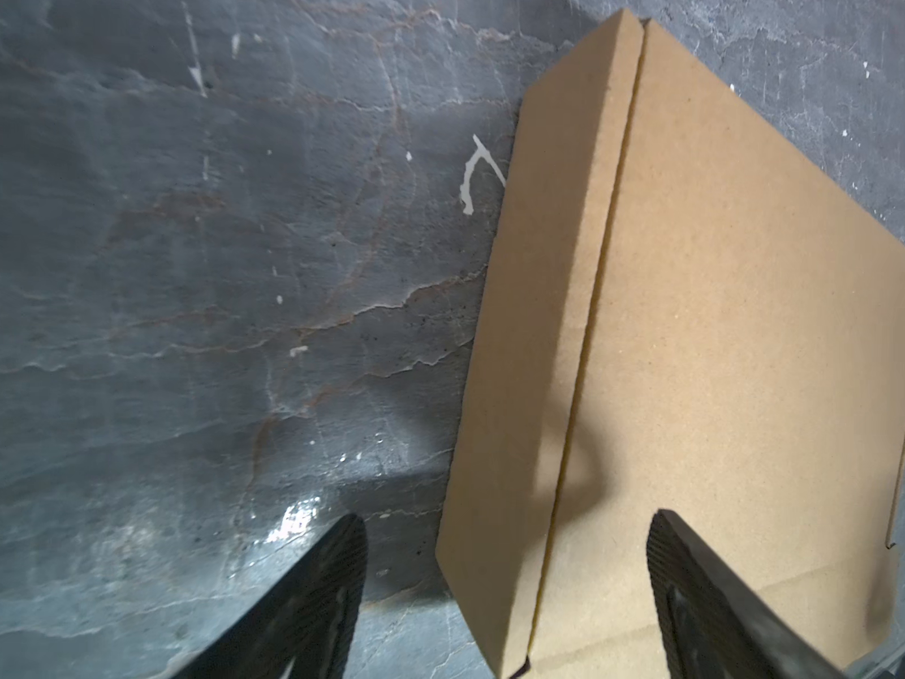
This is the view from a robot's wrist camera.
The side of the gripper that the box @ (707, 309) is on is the right.
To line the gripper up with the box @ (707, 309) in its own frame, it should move 0.061 m right and 0.039 m up.
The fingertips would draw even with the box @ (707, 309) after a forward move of 0.043 m.
